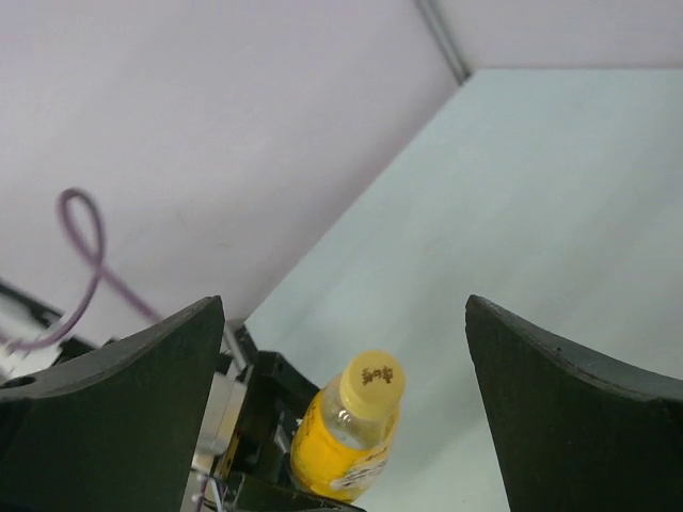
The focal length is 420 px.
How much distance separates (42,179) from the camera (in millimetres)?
635

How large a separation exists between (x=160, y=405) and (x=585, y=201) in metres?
0.546

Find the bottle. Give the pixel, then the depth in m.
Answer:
(336, 454), 0.234 m

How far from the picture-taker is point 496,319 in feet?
0.393

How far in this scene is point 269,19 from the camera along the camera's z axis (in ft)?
2.283

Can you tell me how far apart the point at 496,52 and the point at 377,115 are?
0.250 m

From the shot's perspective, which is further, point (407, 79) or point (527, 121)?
point (407, 79)

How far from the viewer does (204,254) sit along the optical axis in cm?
79.3

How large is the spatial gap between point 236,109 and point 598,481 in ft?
2.475

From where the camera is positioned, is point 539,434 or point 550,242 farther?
point 550,242

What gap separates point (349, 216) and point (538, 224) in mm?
372

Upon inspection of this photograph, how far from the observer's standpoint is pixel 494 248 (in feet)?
1.825

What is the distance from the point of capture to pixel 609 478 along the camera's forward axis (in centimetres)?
6.9

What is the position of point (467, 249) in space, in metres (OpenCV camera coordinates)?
(0.170, -0.013, 0.582)

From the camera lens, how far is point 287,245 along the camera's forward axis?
2.833ft

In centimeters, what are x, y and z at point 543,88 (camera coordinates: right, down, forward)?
(32.8, -28.4, 68.7)

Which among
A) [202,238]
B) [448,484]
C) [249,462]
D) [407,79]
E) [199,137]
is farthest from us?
[407,79]

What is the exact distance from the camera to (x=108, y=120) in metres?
0.645
